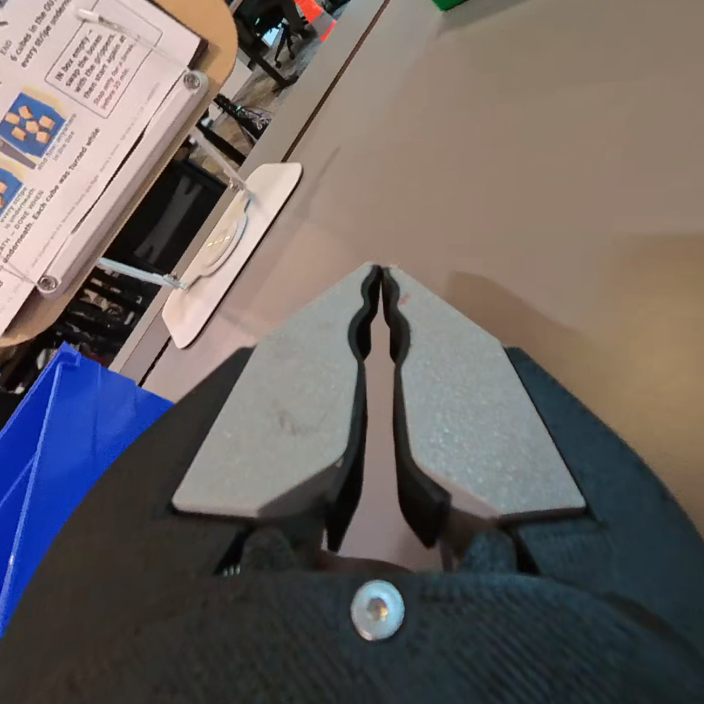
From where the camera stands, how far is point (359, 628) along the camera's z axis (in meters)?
0.053

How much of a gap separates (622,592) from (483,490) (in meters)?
0.021

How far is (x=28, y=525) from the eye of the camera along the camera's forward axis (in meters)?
0.174

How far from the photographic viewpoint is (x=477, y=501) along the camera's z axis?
0.220 ft

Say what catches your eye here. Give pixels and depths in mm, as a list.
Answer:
- instruction sheet (5, 81): 315 mm
- grey table (650, 154): 157 mm

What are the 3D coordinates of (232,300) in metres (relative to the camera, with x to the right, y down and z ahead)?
(-0.109, -0.053, 0.415)

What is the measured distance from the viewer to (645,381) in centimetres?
13.1

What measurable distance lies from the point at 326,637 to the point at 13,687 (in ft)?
0.111

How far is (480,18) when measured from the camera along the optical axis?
0.305 metres

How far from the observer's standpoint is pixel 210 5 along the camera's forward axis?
13.11 inches

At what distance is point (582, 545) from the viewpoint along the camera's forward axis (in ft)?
0.200

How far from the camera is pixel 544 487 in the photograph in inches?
2.67

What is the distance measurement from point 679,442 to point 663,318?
1.59 inches

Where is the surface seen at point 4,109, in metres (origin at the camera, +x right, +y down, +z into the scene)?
(-0.251, -0.180, 0.320)

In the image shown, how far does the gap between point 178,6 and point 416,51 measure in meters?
0.199
